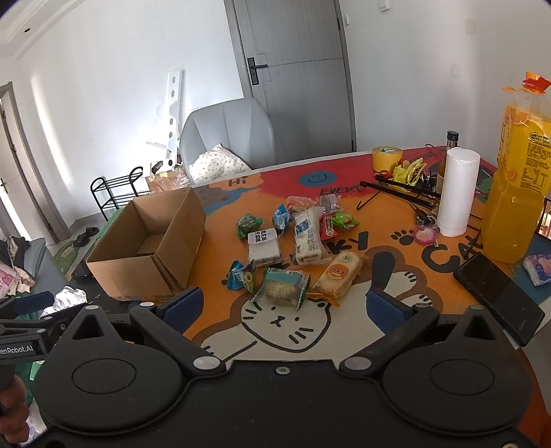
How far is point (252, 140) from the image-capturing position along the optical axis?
1.216m

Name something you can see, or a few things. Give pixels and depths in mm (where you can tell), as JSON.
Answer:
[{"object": "yellow oil jug", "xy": [513, 193]}, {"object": "tape roll", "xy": [387, 158], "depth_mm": 586}, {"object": "white paper roll", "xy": [456, 193], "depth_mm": 341}]

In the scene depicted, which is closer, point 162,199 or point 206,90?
point 162,199

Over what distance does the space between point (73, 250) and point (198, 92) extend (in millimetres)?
2009

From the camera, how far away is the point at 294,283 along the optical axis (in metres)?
0.350

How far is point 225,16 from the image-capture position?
1.485 m

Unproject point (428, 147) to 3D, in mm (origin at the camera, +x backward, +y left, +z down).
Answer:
(-722, -479, -263)

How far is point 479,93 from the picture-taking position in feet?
1.849

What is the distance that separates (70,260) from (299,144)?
2504 millimetres

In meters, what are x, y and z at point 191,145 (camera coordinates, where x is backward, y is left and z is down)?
(-1.179, 0.454, -0.405)

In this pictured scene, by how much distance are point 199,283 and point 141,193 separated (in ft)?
6.753

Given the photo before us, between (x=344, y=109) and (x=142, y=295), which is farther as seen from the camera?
(x=344, y=109)

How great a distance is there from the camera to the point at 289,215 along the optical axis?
0.476 m

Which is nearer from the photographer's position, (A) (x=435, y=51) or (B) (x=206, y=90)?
(A) (x=435, y=51)

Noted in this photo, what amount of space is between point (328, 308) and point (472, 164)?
31.0 cm

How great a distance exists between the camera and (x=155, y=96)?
179.7 cm

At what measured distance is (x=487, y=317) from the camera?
65 mm

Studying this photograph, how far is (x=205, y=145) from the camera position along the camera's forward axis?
4.021 feet
